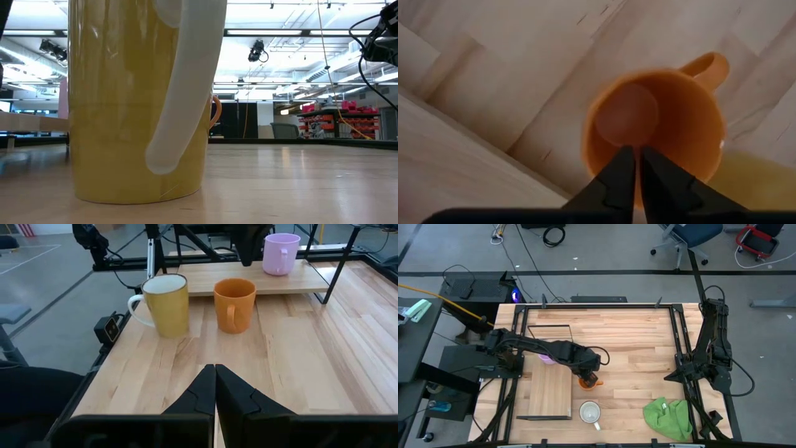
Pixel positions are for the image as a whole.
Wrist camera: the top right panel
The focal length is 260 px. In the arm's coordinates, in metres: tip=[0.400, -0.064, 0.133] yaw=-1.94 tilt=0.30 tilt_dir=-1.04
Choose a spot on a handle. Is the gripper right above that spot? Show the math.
Handle: pixel (706, 67)
Spot straight below the gripper: (598, 119)
Gap right in the picture ~ 0.066 m
Gap up in the picture ~ 0.044 m
Picture right, in the arm's axes = (cos(yaw), sin(yaw)) = (cos(-1.94), sin(-1.94)) = (-0.361, -0.933)
Picture up, in the arm's axes = (-sin(yaw), cos(yaw)) = (0.933, -0.361)
Move = gap right * picture right + gap up * picture up = 0.066 * (-0.361, -0.933) + 0.044 * (0.933, -0.361) = (0.017, -0.077) m
Target = tip + move = (0.400, -0.064) + (0.017, -0.077) = (0.417, -0.141) m
Distance to move = sqrt(0.017**2 + (-0.077)**2) = 0.079 m
Lined up (within 0.02 m)? 0.079 >= 0.02, so no
